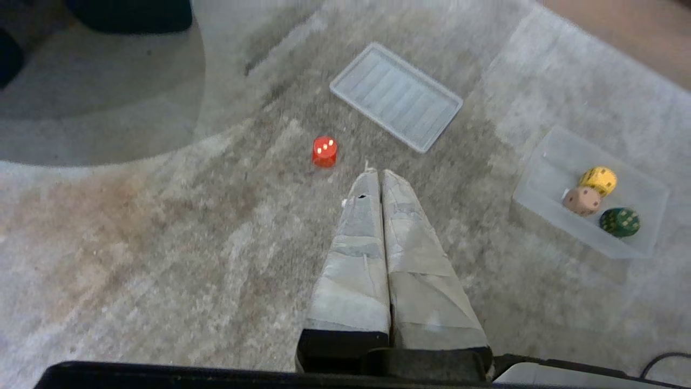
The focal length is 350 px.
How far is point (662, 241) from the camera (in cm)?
74.9
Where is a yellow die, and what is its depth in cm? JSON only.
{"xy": [598, 179], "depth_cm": 72.7}
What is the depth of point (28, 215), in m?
0.651
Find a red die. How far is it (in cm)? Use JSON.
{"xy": [325, 147], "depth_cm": 69.2}
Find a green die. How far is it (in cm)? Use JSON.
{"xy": [620, 220], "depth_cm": 70.1}
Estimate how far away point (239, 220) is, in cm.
68.2
